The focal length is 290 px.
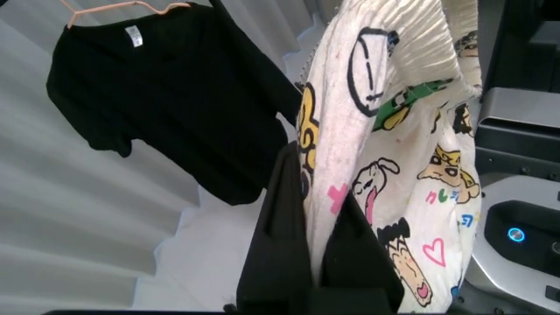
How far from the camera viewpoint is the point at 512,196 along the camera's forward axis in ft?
1.036

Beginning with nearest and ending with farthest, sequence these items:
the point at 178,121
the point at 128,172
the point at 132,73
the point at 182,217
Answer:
the point at 132,73
the point at 178,121
the point at 128,172
the point at 182,217

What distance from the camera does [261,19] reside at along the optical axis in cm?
157.9

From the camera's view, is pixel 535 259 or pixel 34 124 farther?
pixel 34 124

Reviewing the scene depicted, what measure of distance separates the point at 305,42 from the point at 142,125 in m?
1.519

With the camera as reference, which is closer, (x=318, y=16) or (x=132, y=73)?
(x=132, y=73)

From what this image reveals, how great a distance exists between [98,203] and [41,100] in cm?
46.6

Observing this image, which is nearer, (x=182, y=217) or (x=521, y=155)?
(x=521, y=155)

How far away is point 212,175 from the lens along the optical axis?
0.784 m

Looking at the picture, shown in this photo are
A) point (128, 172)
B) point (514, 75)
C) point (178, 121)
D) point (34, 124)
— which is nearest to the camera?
point (514, 75)

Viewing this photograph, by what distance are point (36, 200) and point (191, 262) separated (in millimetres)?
693

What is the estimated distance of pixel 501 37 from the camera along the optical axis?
0.402 metres

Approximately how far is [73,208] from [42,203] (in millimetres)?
112

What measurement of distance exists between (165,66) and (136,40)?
5.9 cm

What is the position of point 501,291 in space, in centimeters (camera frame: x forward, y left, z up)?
(28.5, -22.8, -13.4)

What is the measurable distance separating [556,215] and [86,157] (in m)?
1.357

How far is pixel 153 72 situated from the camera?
50.7 cm

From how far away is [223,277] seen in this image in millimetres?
1273

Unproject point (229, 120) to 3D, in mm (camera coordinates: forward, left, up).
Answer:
(610, 104, 85)

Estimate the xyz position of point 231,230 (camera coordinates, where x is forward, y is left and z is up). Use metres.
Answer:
(1.384, 0.228, -0.346)

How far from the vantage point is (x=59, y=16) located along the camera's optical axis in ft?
2.984

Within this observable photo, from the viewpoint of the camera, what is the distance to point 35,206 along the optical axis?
106.8 centimetres

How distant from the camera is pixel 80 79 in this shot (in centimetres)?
50.9
